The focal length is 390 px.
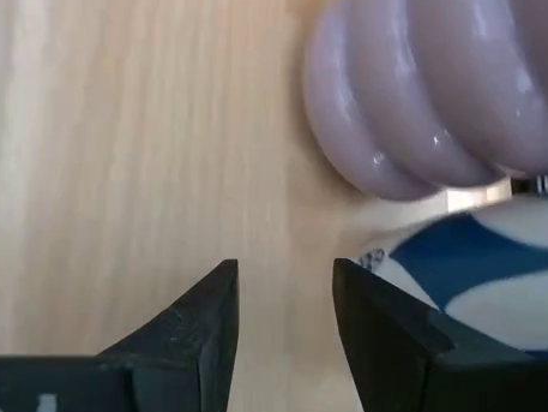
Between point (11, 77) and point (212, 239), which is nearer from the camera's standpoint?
point (11, 77)

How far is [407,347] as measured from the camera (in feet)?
0.22

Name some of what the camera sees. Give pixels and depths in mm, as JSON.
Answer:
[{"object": "purple mug", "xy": [437, 97], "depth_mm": 116}]

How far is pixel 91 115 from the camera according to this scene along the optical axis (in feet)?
0.39

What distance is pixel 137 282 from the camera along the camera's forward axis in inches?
4.80

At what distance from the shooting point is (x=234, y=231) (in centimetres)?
14.4

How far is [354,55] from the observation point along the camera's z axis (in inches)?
5.28

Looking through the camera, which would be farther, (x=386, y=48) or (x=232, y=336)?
(x=386, y=48)

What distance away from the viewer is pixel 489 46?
0.331 ft

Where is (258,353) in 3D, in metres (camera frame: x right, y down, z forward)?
(-0.006, 0.055, 0.144)

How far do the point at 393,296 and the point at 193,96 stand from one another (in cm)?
9.8

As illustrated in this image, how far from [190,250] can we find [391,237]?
0.07 metres

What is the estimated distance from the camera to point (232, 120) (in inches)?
5.80

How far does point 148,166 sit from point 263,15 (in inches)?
3.25

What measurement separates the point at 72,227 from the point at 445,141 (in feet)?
0.38

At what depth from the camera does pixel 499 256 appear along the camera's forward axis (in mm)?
105

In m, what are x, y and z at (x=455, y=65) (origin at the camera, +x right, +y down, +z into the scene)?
(0.049, -0.038, 0.108)

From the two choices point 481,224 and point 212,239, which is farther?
point 212,239
